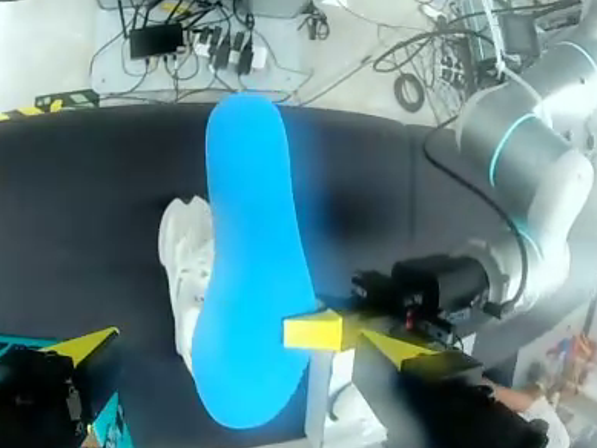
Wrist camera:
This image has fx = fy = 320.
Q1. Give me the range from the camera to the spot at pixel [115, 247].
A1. 457 mm

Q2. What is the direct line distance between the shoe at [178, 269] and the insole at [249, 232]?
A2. 242 mm

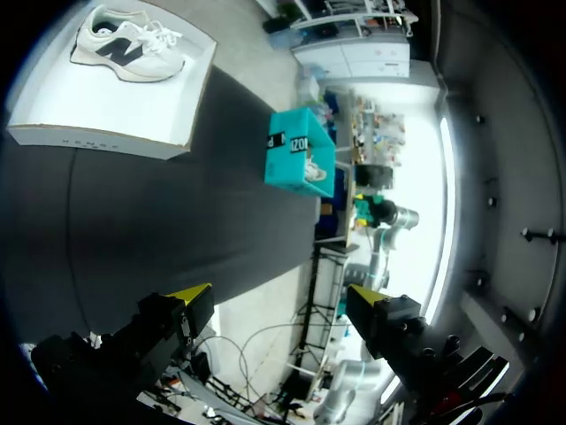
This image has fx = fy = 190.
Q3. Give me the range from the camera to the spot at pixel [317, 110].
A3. 2343 mm

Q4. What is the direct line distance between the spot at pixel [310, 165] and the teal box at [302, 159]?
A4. 220 mm

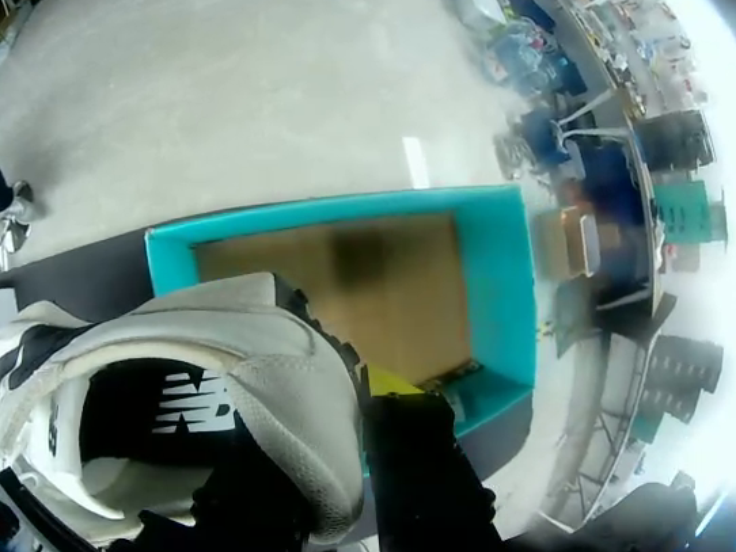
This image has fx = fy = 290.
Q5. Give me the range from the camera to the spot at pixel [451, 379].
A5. 438 mm

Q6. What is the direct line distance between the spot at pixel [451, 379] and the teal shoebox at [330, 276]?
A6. 260 mm

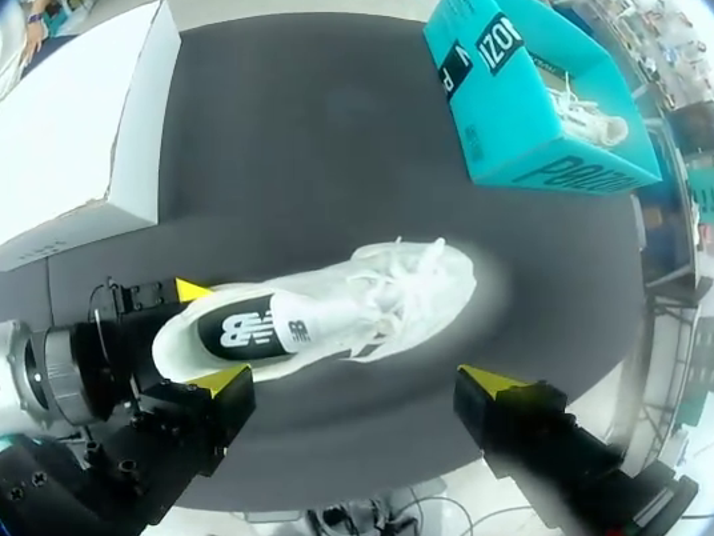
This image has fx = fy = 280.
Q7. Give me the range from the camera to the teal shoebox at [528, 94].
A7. 191 mm

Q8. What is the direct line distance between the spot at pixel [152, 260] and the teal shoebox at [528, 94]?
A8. 418 mm

